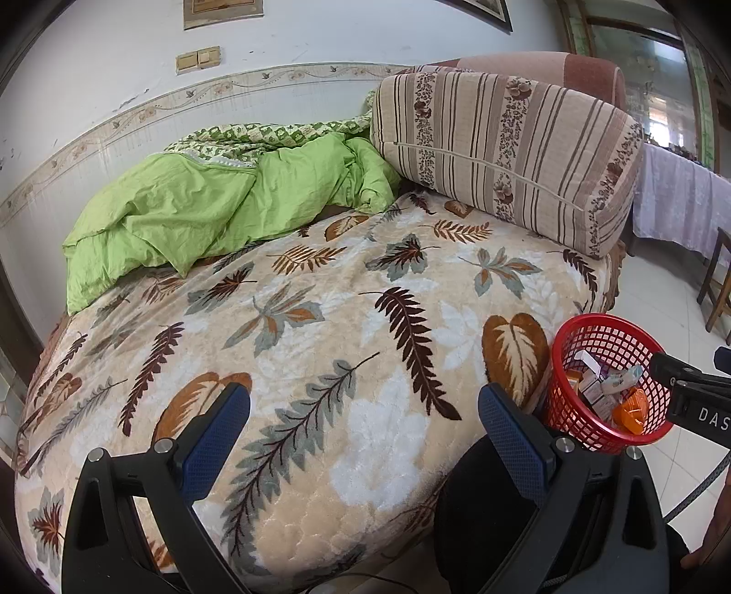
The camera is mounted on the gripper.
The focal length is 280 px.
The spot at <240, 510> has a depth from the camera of 17.6 cm.
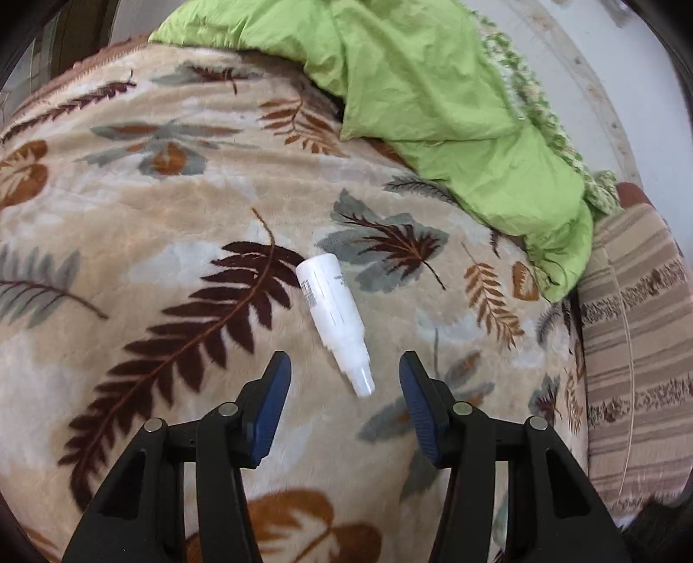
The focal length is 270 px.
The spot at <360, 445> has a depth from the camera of 15.7 cm.
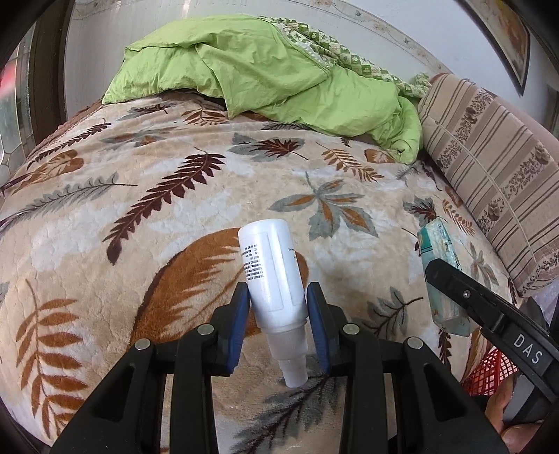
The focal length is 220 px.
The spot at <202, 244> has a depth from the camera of 19.6 cm.
